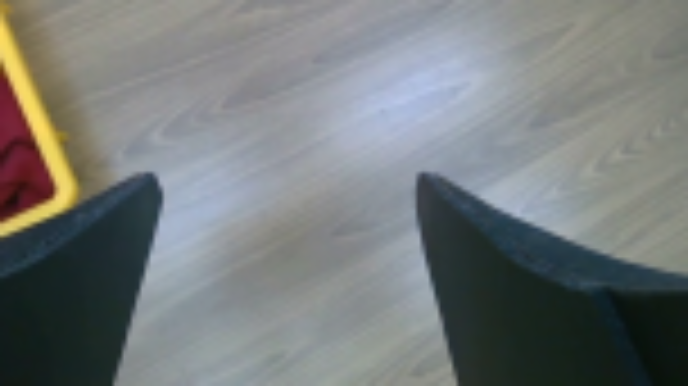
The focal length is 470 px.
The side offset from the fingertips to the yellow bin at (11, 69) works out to 212 millimetres left.
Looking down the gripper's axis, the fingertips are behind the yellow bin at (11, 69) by 173 millimetres.
